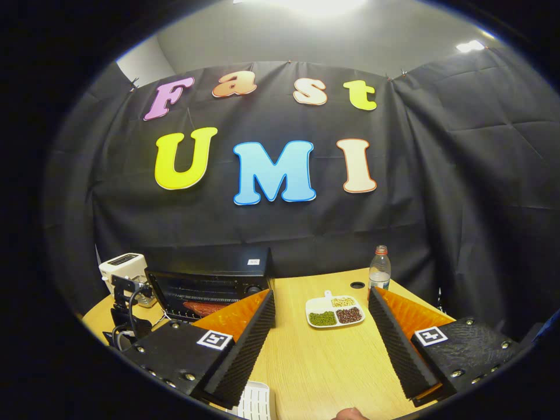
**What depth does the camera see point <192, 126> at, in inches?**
approx. 28.2 inches

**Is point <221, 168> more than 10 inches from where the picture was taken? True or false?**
true

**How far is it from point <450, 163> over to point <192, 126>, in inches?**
approx. 47.5 inches

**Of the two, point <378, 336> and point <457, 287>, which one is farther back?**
point <457, 287>

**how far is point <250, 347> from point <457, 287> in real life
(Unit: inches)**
approx. 36.9 inches

